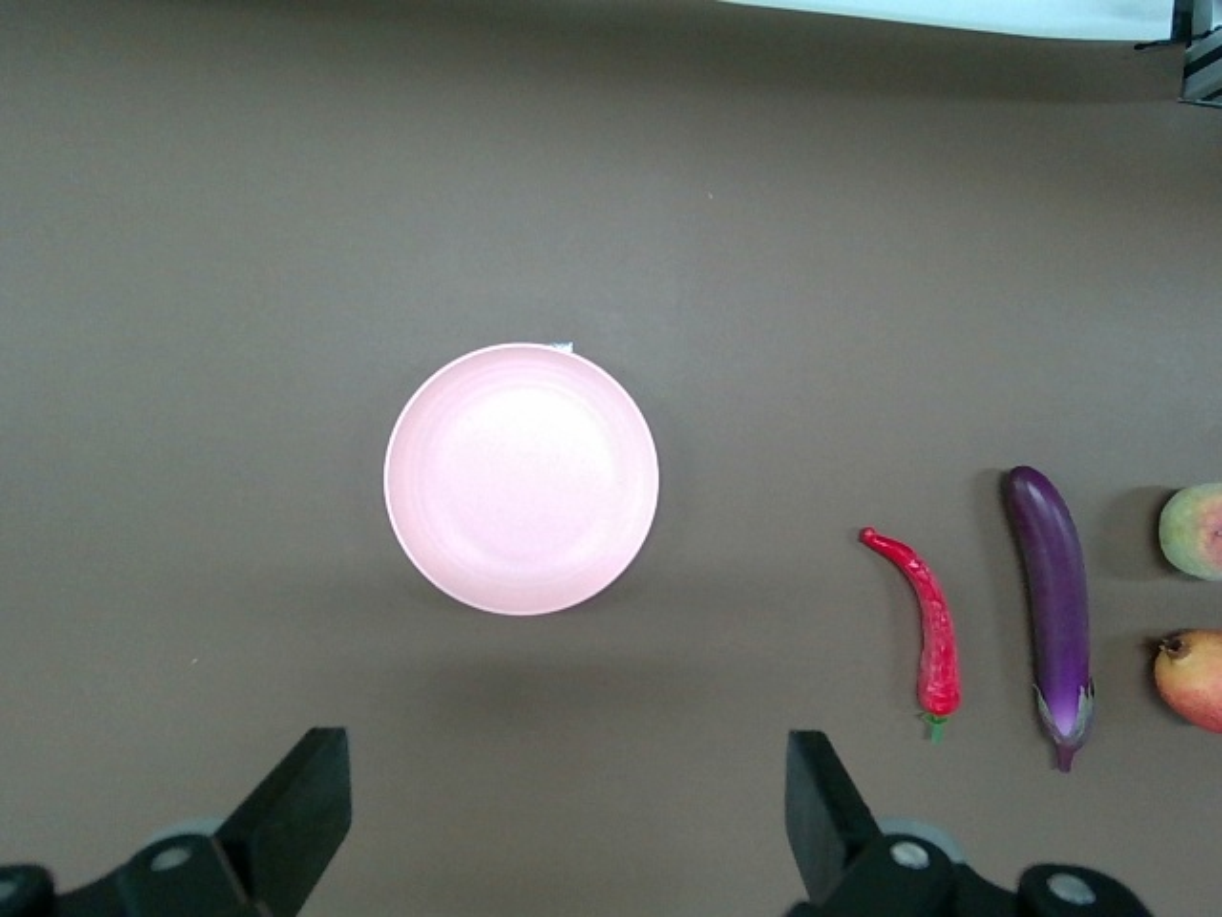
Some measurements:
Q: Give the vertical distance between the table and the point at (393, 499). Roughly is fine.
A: 1 inch
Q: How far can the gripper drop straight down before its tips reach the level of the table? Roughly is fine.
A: 16 inches
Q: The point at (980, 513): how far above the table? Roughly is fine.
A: 0 inches
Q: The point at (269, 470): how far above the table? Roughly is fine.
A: 0 inches
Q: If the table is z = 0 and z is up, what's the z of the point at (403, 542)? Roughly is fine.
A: 1 inch
